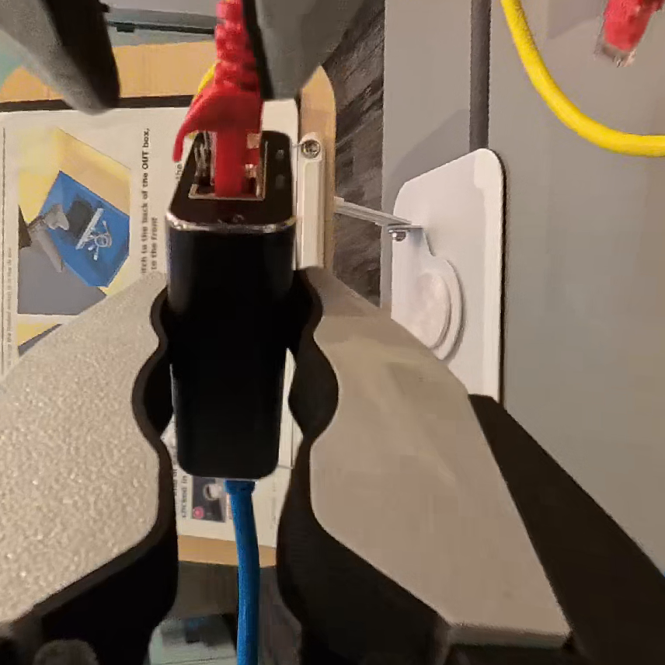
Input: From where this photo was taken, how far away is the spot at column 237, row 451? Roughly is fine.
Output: About 12 cm
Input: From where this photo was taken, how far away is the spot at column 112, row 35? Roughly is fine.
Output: About 389 cm
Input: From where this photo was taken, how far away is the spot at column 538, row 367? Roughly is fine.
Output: About 41 cm
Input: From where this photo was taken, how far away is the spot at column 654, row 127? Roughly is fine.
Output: About 33 cm
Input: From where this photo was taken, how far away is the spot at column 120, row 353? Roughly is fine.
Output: About 10 cm
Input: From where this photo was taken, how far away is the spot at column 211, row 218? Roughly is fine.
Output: About 10 cm
